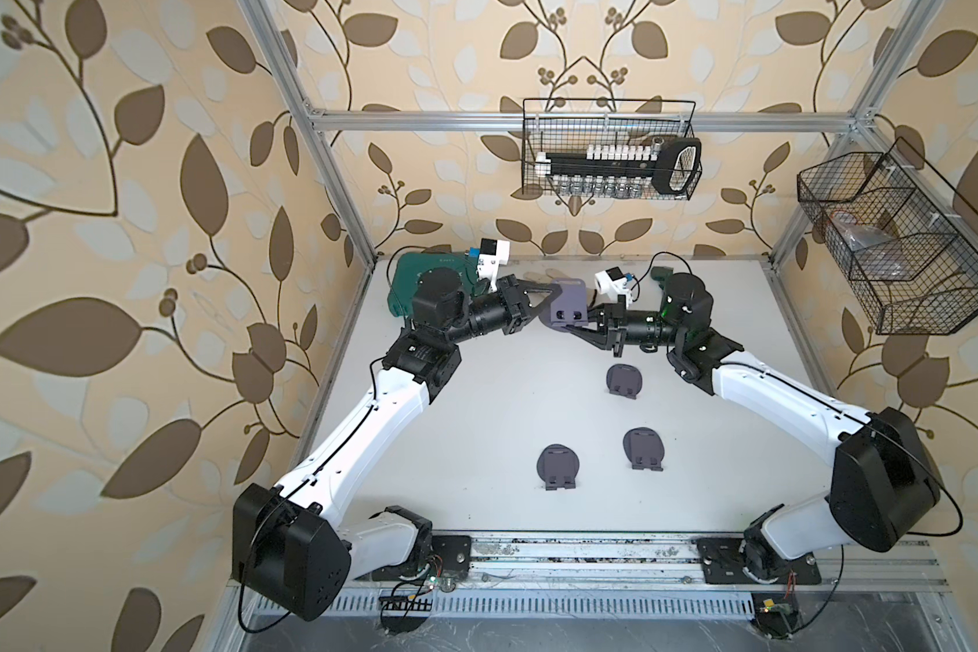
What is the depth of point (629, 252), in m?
1.246
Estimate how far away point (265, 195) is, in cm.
82.9
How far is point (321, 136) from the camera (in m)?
0.964
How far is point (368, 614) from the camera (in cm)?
71.0
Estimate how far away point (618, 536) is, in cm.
78.1
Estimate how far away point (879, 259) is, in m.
0.724
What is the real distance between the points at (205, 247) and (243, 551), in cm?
50.3
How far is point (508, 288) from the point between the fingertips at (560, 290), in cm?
10.2
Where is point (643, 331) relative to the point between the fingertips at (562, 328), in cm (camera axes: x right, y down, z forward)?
12.4, 0.3, -3.8
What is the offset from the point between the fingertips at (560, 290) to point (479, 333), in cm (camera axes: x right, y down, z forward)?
-11.9, 6.4, -5.7
